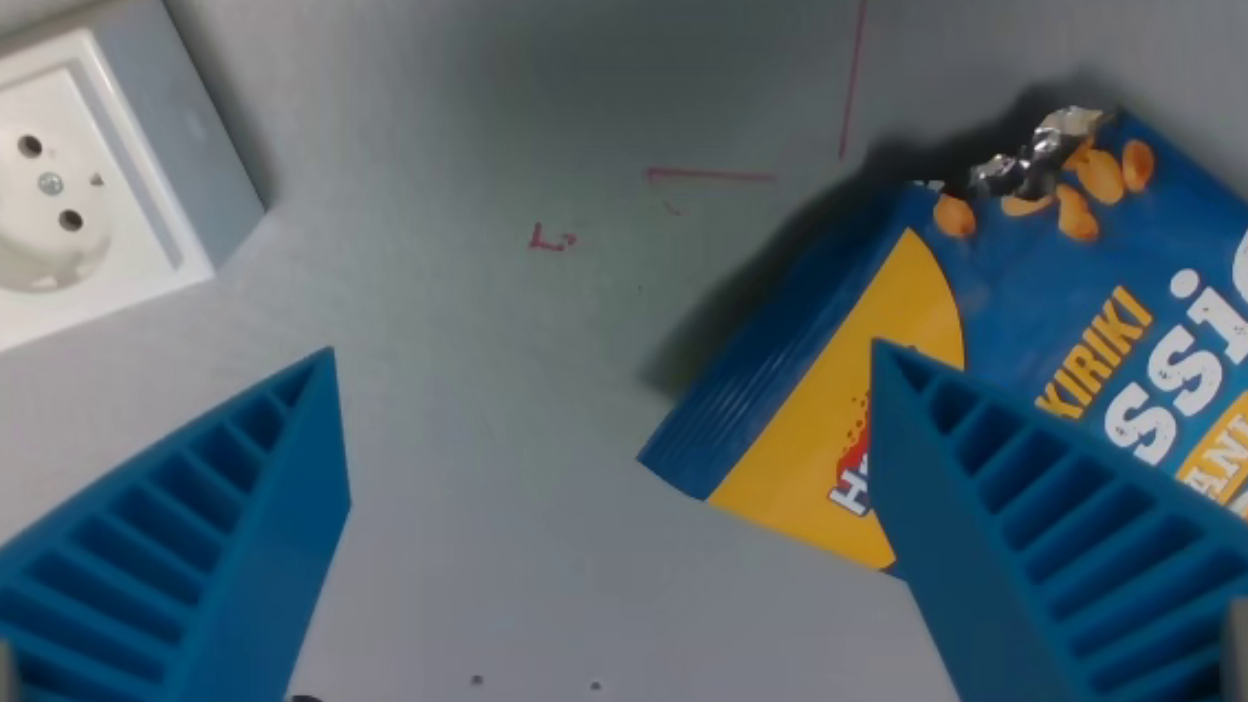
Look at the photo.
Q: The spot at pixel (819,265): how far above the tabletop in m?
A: 0.019
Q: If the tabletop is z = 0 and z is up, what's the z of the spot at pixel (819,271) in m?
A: 0.021
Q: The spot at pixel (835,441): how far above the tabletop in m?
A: 0.032
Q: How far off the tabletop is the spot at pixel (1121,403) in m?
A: 0.044
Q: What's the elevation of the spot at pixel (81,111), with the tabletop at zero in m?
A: 0.048
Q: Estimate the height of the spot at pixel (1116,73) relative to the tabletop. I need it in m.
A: 0.000
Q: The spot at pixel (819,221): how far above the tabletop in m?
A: 0.000
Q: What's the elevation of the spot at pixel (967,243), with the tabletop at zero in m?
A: 0.036
